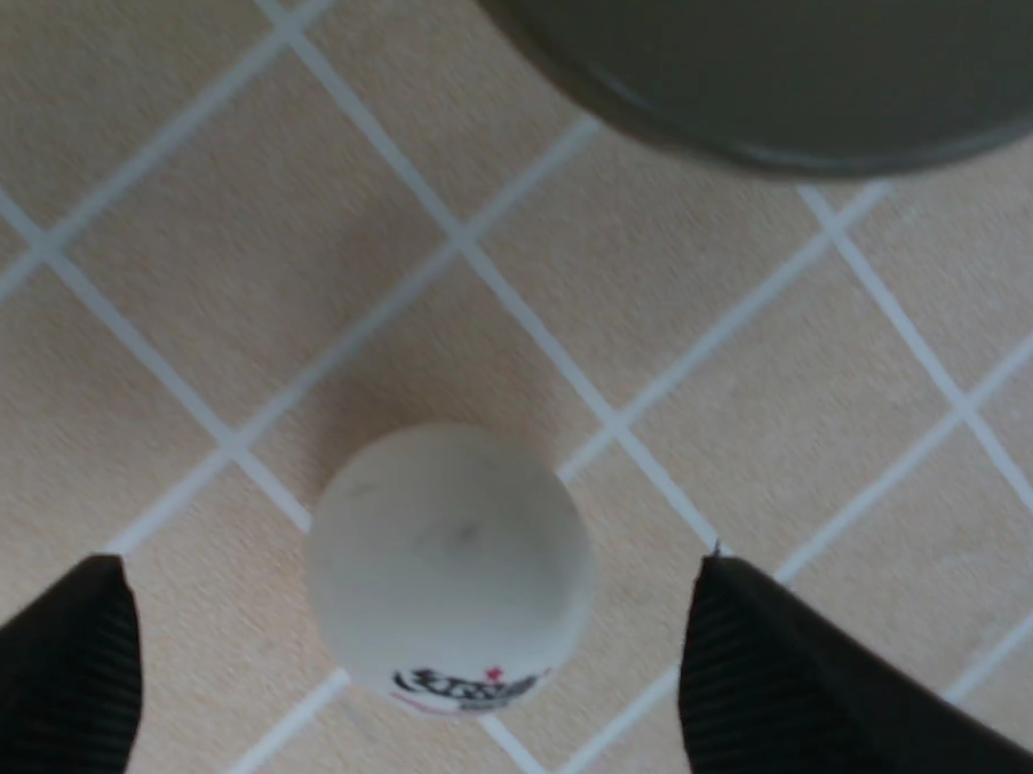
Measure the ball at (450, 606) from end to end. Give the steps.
Actual size ≈ 3.8 cm
Opposite edges: (450, 424), (450, 716)
Size in pixels = 716 - 424 = 292 px
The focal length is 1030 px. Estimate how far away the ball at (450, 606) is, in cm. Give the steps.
Depth = focal length × actual size / size in pixels = 1030 × 3.8 / 292 = 13.4 cm
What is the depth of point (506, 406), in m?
0.17
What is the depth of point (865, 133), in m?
0.07
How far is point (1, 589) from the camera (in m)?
0.16
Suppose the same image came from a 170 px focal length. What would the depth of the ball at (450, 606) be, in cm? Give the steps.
Depth = focal length × actual size / size in pixels = 170 × 3.8 / 292 = 2.2 cm
